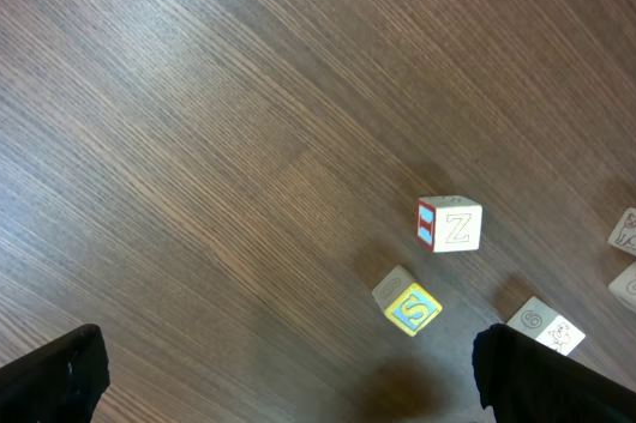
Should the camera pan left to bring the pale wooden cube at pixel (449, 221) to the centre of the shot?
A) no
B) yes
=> A
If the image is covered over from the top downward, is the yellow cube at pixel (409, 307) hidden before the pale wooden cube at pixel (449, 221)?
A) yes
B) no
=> B
